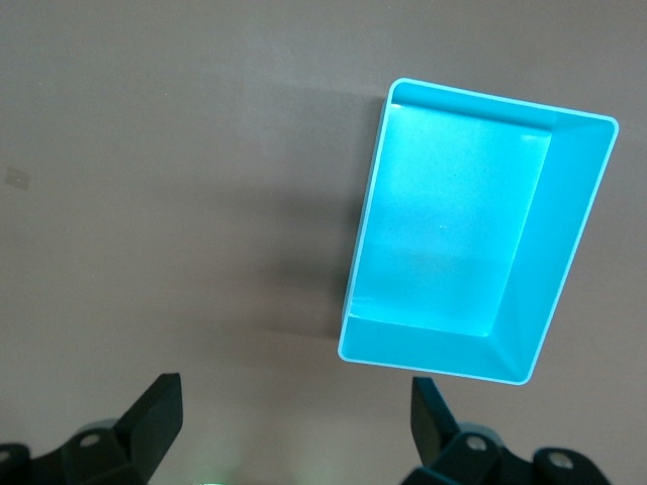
Horizontally, the blue box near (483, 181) is offset from the gripper to the right.
Per the wrist feed, pointing the jaws at the blue box needs a move up.
Along the tool axis, the blue box sits beyond the tool tip by 0.35 m.
